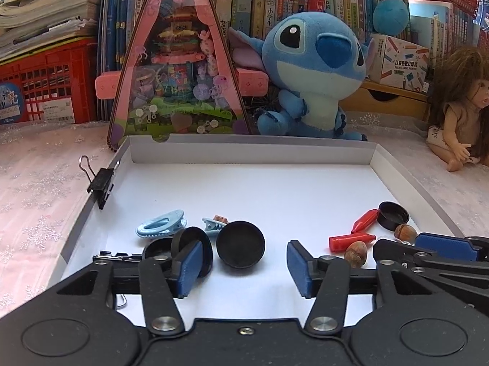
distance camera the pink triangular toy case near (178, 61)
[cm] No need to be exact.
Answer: 29 centimeters.
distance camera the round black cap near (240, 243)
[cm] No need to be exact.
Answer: 18 centimeters.
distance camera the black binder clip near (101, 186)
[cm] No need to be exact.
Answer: 19 centimeters.
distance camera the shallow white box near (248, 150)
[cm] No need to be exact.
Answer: 30 centimeters.
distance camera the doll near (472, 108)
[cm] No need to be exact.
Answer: 36 centimeters.
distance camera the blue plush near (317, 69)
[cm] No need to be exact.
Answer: 30 centimeters.
